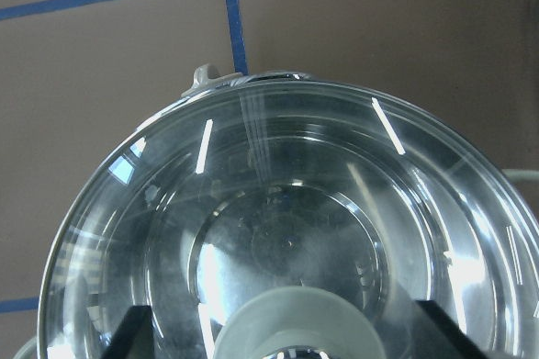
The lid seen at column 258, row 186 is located 13 cm from the end effector's fingertips.
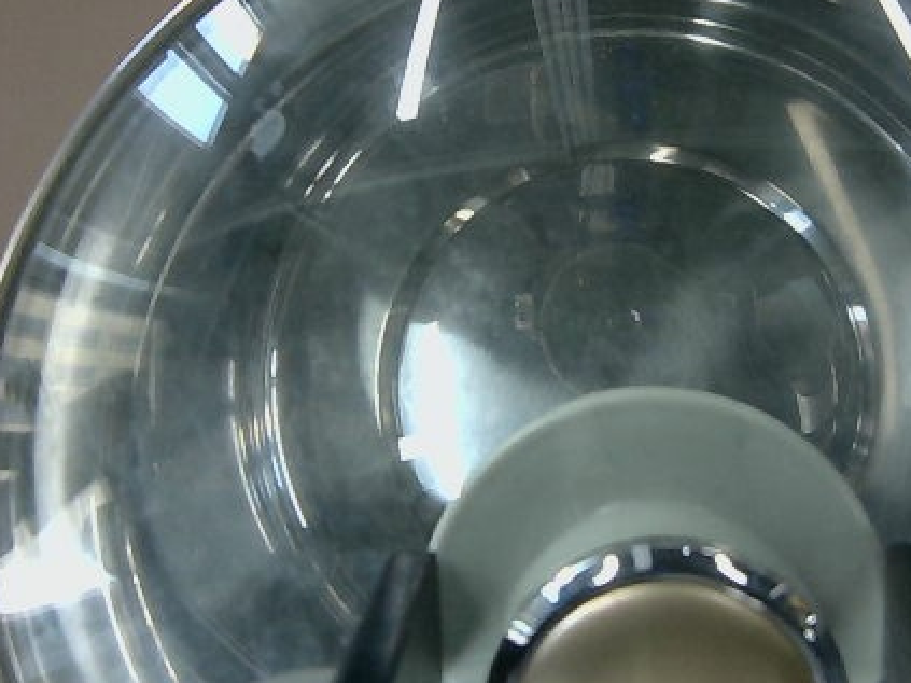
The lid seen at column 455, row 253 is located 13 cm from the end effector's fingertips.
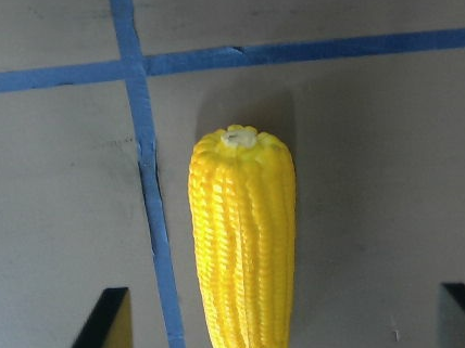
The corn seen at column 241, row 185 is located 7 cm from the end effector's fingertips.
